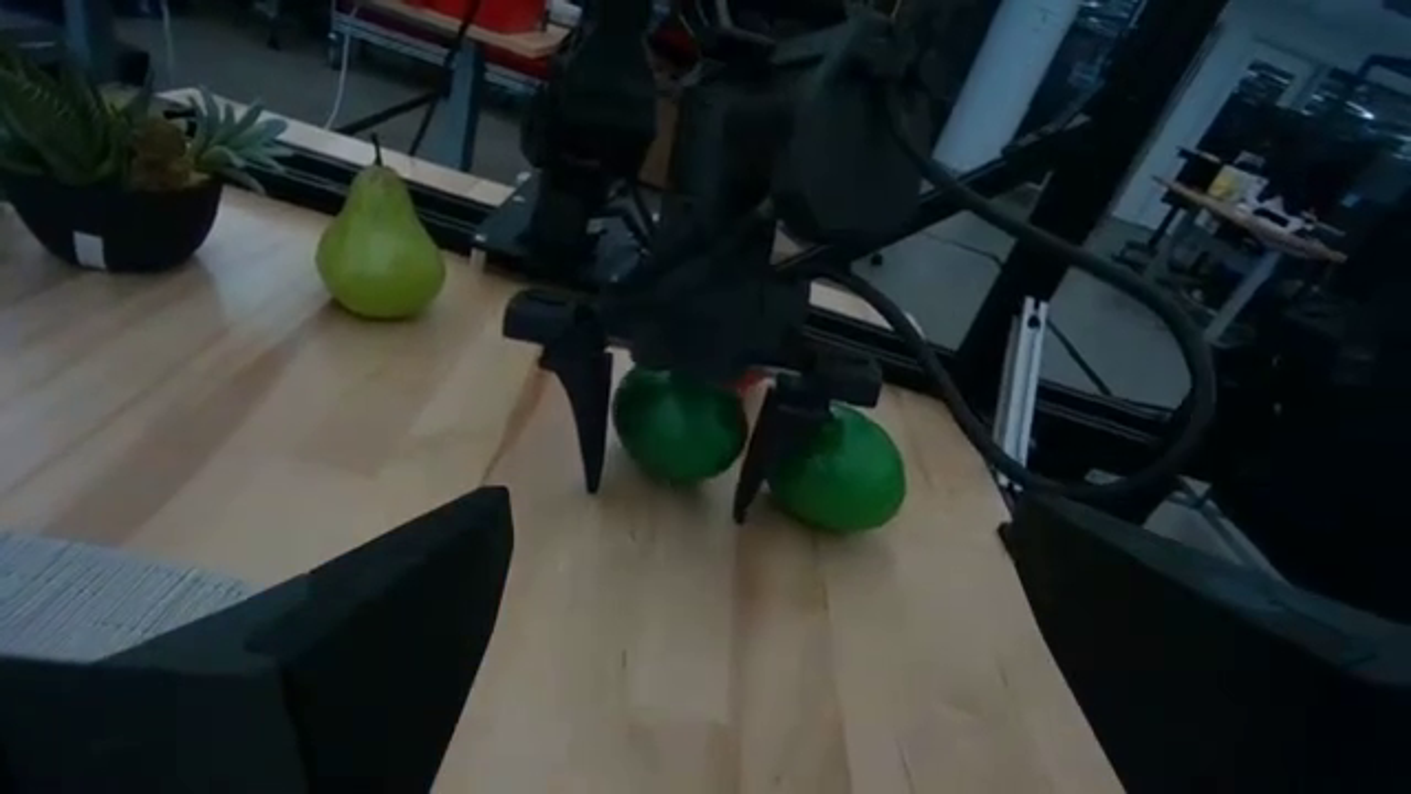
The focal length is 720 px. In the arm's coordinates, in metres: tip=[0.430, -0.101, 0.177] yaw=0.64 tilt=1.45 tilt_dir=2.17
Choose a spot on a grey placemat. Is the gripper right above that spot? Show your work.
Grey placemat: pixel (91, 598)
Spot straight below the gripper: below the picture
Error right in the picture ≈ -0.183 m
Error up in the picture ≈ 0.100 m
Picture right, in the arm's axes = (cos(yaw), sin(yaw)) = (cos(0.64), sin(0.64)) = (0.802, 0.597)
Picture up, in the arm's axes = (-sin(yaw), cos(yaw)) = (-0.597, 0.802)
Move = error right * picture right + error up * picture up = -0.183 * (0.802, 0.597) + 0.100 * (-0.597, 0.802) = (-0.206, -0.029) m
Goal = tip + move = (0.430, -0.101) + (-0.206, -0.029) = (0.224, -0.130) m
Length of the move = sqrt((-0.206)^2 + (-0.029)^2) = 0.208 m
Lined up (within 0.02 m)? 0.208 >= 0.02, so no
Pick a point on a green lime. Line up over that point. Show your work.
Green lime: pixel (834, 486)
Spot straight below the gripper: below the picture
Error right in the picture ≈ 0.100 m
Error up in the picture ≈ 0.231 m
Picture right, in the arm's axes = (cos(yaw), sin(yaw)) = (cos(0.64), sin(0.64)) = (0.802, 0.597)
Picture up, in the arm's axes = (-sin(yaw), cos(yaw)) = (-0.597, 0.802)
Move = error right * picture right + error up * picture up = 0.100 * (0.802, 0.597) + 0.231 * (-0.597, 0.802) = (-0.058, 0.245) m
Goal = tip + move = (0.430, -0.101) + (-0.058, 0.245) = (0.372, 0.144) m
Length of the move = sqrt((-0.058)^2 + 0.245^2) = 0.252 m
Lined up before moving (within 0.02 m)? 0.252 >= 0.02, so no
